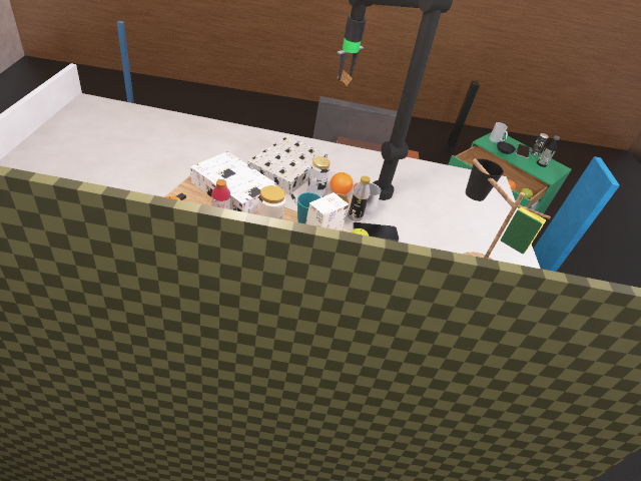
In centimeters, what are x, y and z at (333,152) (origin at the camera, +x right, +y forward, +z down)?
(4.9, 178.0, -34.5)

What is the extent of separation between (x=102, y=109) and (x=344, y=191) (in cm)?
99.9

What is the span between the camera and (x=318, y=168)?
4.799 ft

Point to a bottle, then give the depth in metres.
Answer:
(221, 195), 1.326 metres

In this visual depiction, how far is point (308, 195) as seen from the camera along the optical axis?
1415 millimetres

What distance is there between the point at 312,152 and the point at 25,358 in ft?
3.536

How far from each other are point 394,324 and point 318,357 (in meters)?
0.172

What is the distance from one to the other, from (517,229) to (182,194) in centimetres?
99.5

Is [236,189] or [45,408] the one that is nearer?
[45,408]

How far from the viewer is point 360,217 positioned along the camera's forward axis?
1.480 m

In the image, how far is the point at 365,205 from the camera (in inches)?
57.16

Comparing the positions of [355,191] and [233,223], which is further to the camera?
[355,191]

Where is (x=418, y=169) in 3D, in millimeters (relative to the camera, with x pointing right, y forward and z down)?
(386, 1789, -279)

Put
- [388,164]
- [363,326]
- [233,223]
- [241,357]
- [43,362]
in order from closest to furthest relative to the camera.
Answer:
[233,223] → [363,326] → [241,357] → [43,362] → [388,164]

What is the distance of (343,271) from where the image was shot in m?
0.693

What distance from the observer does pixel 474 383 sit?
2.806ft

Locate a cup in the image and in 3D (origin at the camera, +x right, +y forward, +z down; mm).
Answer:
(481, 179), at (450, 1264, -169)

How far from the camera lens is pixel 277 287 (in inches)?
28.82

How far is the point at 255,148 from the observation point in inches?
67.39

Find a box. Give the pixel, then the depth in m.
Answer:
[236, 177], 1.446 m
